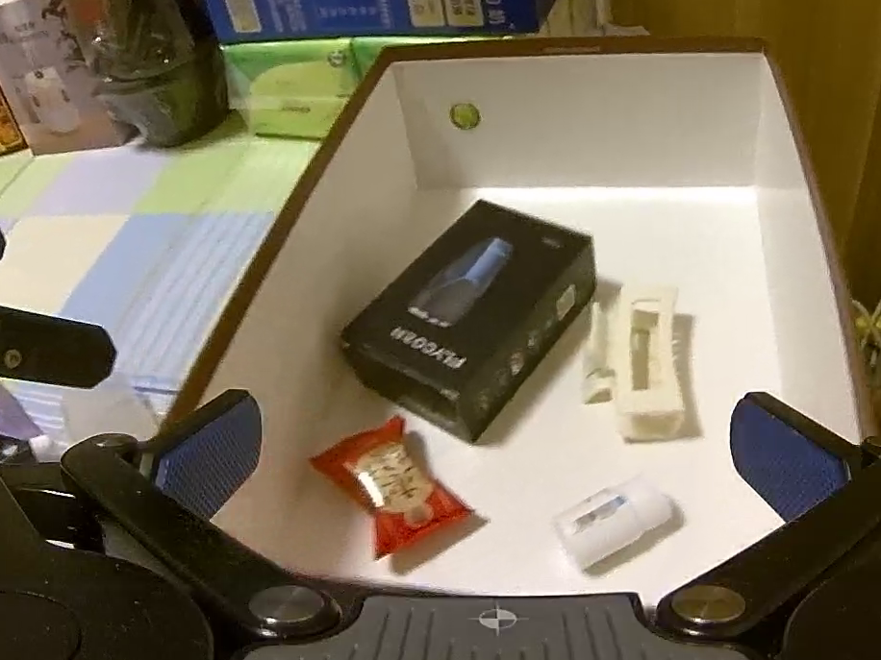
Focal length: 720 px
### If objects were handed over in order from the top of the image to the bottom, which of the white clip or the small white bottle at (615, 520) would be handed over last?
the small white bottle

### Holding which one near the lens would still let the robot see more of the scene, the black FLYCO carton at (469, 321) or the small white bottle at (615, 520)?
the small white bottle

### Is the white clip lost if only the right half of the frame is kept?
no

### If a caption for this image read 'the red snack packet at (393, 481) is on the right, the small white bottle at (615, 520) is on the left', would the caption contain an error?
yes

